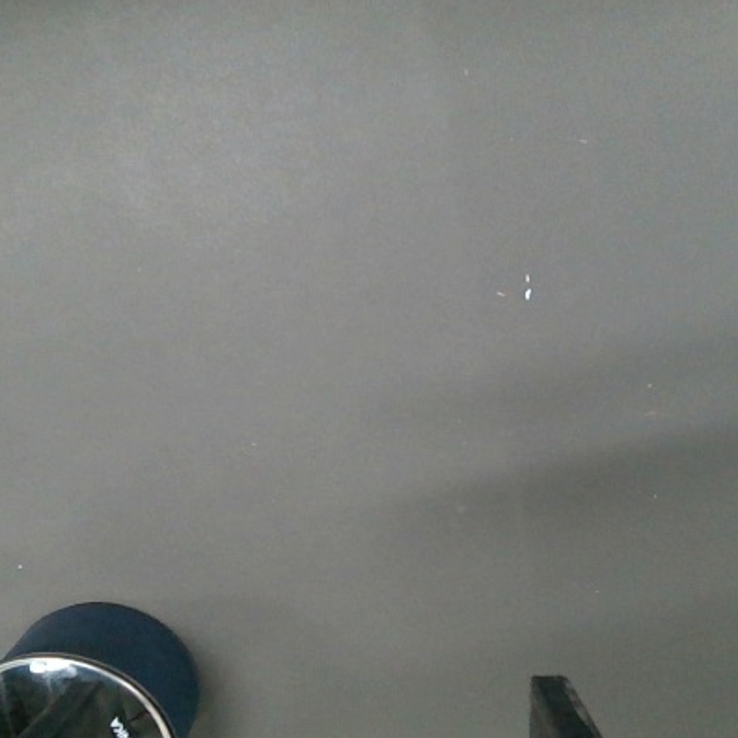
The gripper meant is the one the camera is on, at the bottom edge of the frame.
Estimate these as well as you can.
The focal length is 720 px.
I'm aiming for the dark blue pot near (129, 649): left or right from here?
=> left
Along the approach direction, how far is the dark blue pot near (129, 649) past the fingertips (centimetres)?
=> 36.8 cm
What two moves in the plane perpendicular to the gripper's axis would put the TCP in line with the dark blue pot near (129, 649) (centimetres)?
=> left: 16.9 cm and down: 11.9 cm
